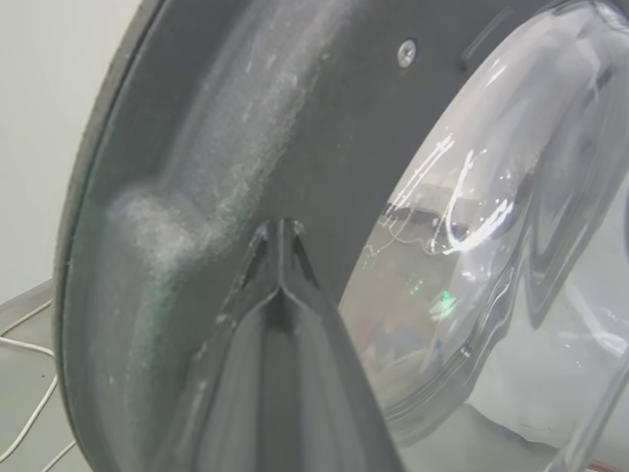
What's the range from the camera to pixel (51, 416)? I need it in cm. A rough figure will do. 63 cm
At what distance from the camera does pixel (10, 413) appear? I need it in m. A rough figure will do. 0.62 m
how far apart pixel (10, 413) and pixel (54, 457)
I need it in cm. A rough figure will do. 13 cm
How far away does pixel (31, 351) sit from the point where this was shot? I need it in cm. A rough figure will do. 73 cm
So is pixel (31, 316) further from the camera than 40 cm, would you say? yes
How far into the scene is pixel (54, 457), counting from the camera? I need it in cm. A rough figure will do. 58 cm
